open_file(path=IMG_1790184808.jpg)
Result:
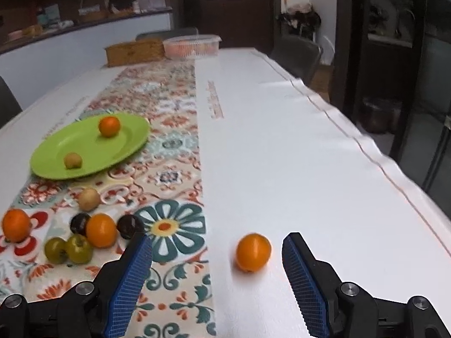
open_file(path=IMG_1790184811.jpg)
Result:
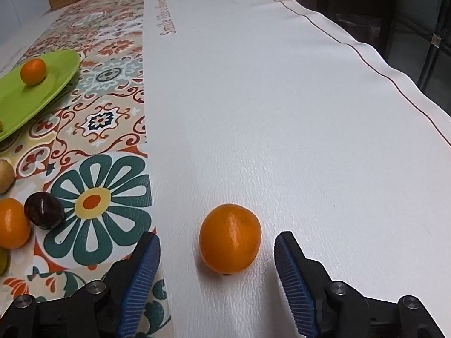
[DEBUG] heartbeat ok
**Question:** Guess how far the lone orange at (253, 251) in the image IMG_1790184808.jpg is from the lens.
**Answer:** 8.3 inches, roughly.

